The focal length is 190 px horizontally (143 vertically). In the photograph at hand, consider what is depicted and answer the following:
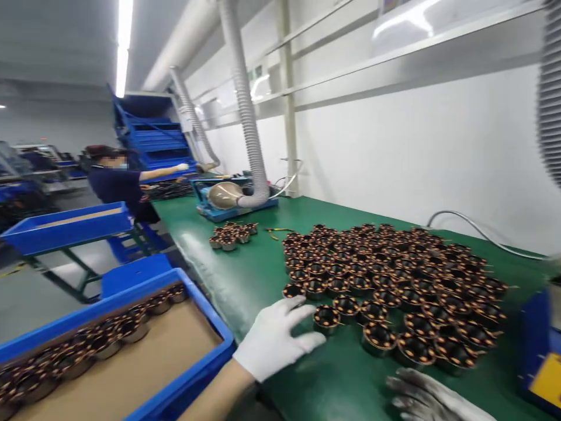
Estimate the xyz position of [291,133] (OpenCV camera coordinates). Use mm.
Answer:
(61, -539, 986)

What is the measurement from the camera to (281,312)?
31.3 cm

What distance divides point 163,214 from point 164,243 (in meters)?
1.084

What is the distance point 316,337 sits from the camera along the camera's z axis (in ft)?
0.937

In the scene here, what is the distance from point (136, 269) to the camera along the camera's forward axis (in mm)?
1026

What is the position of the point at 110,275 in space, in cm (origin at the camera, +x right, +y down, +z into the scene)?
(-90.2, 45.7, 103.1)

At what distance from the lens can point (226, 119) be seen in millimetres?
1579

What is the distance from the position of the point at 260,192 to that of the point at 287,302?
1.918ft

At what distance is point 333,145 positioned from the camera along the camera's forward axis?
0.965 m

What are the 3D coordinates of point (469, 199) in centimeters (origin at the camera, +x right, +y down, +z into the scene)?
(92.7, -7.2, 86.8)

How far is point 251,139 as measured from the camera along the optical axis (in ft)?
2.801

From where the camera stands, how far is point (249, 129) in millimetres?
842

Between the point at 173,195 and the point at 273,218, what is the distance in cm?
85.9

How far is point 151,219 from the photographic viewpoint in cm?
208.5

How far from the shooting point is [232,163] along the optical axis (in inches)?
72.74
